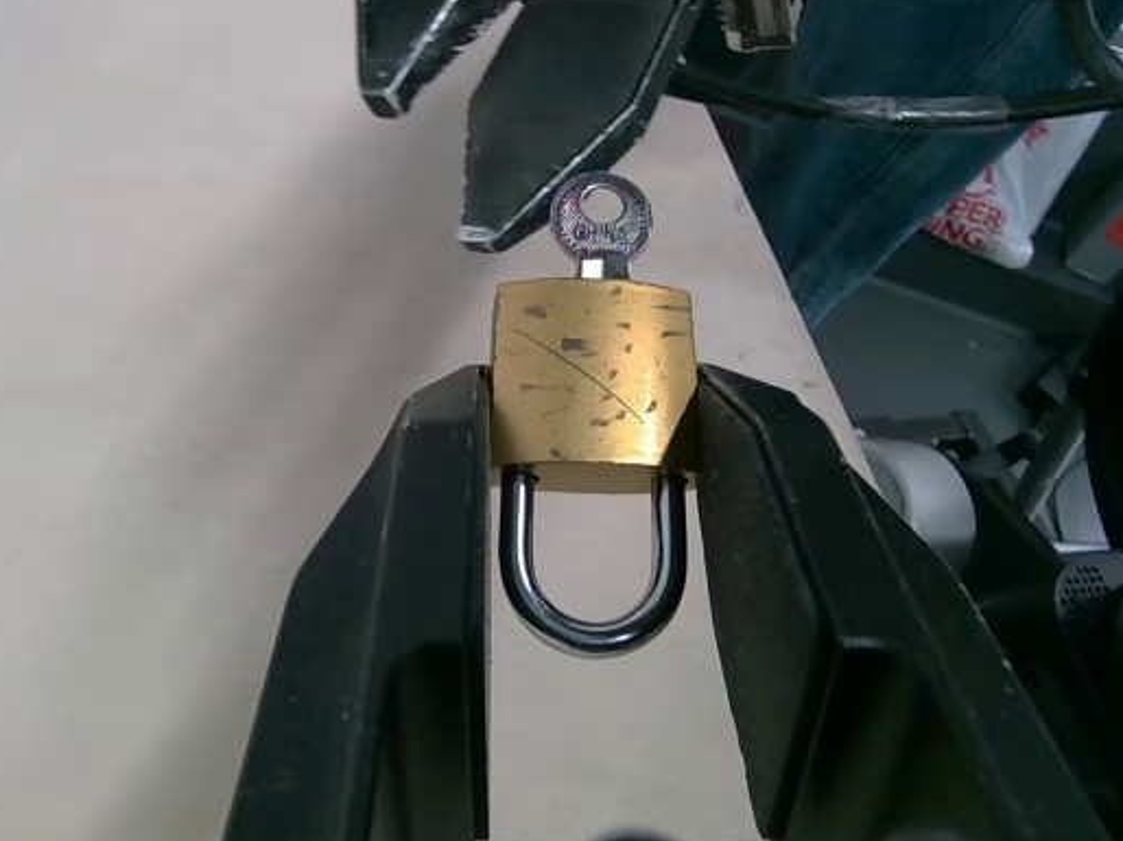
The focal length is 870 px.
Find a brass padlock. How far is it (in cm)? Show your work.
Pixel: (590, 348)
Edges: (594, 175), (594, 654)
Size in pixels = 654 - 175 = 479 px
True size ~ 5.6 cm
Depth = focal length * true size / size in pixels = 870 * 5.6 / 479 = 10.2 cm
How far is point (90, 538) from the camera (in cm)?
18.7
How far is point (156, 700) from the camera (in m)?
0.168
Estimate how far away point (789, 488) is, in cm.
7.3
